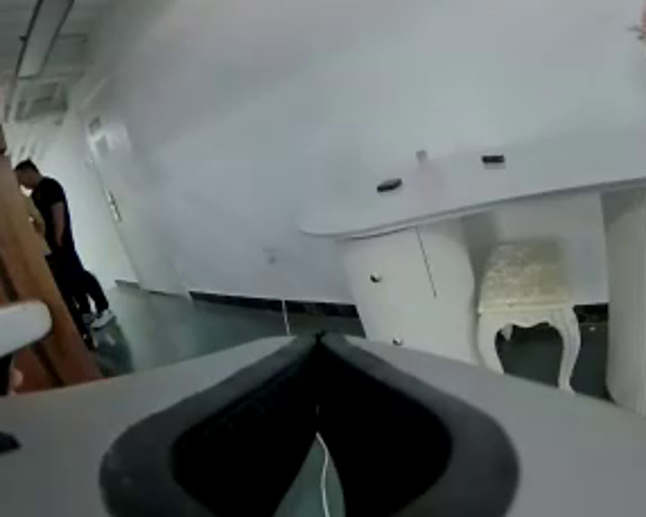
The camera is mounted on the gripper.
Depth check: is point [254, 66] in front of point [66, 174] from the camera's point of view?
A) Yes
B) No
A
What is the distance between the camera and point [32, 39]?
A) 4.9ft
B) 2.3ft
A
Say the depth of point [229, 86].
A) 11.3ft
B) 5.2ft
B
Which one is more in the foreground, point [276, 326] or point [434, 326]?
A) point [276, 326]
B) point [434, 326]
B
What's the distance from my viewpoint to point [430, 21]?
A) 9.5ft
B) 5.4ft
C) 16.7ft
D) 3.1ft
D
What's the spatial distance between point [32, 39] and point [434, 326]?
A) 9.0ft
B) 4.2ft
A
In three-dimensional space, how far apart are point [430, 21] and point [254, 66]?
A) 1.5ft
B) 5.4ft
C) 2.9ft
C
